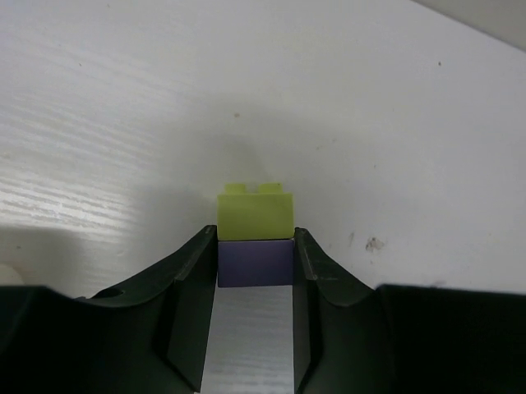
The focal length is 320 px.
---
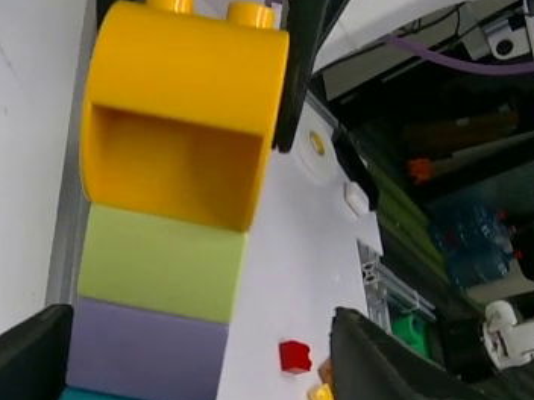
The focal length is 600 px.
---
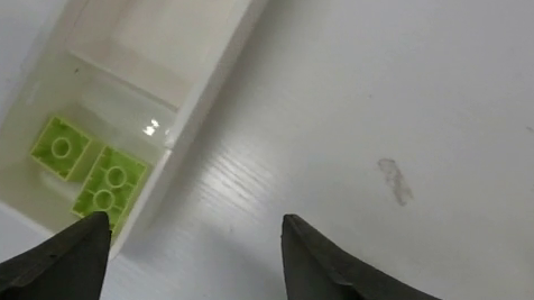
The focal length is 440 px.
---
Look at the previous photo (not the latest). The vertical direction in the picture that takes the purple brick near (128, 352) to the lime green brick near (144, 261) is up.
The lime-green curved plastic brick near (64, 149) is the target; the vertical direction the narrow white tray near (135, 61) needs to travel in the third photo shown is down.
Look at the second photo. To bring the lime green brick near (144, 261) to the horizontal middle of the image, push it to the right.
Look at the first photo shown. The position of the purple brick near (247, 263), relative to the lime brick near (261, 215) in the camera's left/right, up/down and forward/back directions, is 0.6 cm to the left, 2.0 cm down and 0.1 cm back.
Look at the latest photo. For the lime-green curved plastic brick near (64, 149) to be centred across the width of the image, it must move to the right.
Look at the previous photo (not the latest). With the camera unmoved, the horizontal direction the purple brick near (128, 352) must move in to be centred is right.
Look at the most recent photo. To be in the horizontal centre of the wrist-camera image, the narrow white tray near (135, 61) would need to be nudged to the right.
